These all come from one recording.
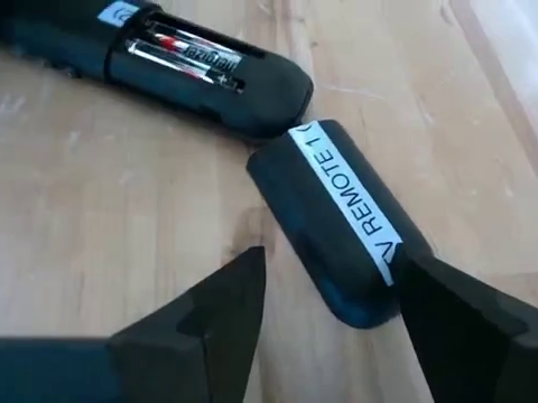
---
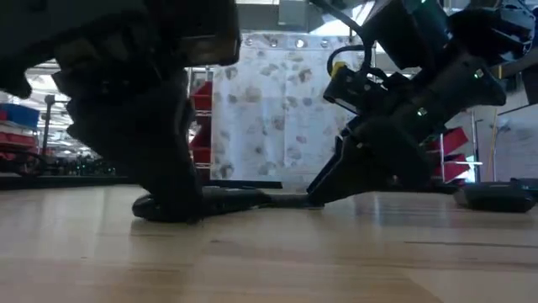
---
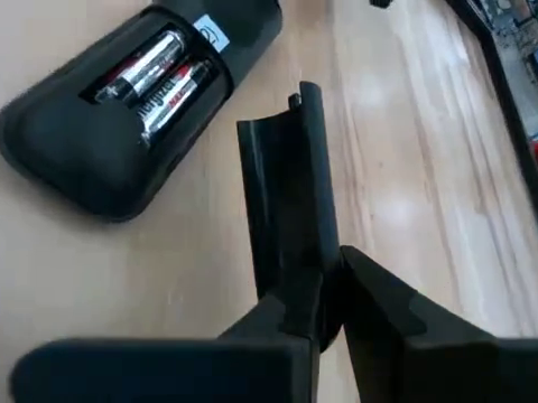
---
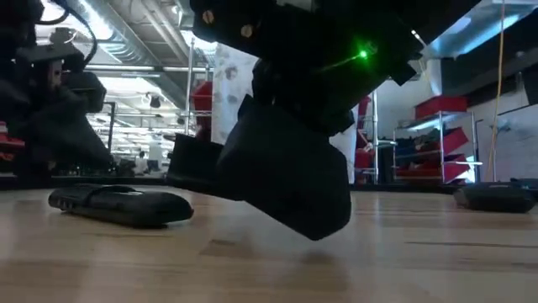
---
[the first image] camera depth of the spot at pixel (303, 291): 10.5 cm
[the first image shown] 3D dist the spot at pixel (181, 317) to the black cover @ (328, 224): 5.5 cm
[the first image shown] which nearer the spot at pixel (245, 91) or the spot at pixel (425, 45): The spot at pixel (245, 91)
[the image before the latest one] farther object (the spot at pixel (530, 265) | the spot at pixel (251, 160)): The spot at pixel (530, 265)
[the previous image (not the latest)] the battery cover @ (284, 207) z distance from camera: 10.3 cm
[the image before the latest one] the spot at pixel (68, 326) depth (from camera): 9.8 cm
